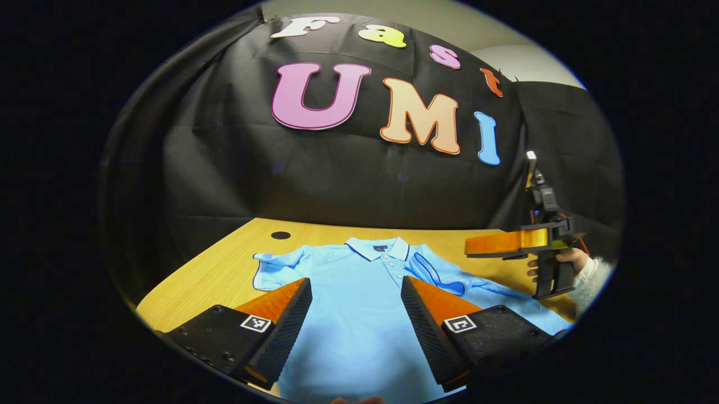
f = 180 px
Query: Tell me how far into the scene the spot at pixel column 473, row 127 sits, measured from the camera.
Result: 55.8 cm
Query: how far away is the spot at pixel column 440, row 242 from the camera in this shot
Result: 51.1 cm
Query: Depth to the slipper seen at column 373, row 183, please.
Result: not in frame
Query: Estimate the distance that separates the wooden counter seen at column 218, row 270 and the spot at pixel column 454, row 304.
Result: 33.4 cm
